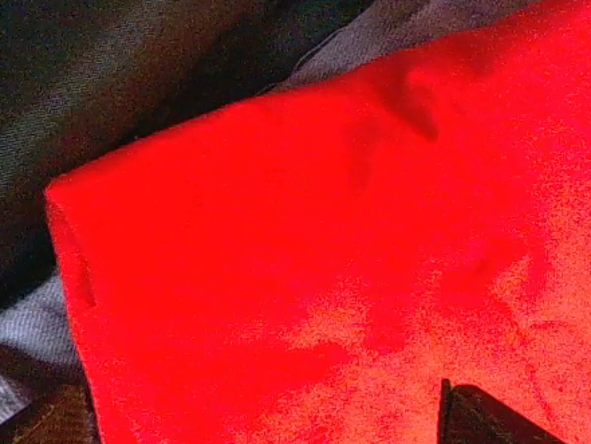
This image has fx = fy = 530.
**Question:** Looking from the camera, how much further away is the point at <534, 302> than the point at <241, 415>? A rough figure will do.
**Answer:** 3 cm

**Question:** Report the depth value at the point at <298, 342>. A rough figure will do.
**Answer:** 14 cm

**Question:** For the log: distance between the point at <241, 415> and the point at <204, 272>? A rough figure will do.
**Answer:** 4 cm

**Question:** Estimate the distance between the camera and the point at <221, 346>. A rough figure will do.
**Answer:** 13 cm

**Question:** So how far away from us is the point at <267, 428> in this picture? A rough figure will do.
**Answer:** 14 cm

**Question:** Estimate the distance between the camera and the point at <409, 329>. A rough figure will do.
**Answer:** 15 cm

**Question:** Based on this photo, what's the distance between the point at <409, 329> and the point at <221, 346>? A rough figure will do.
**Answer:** 5 cm

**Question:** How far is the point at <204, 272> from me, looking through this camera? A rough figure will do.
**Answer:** 14 cm

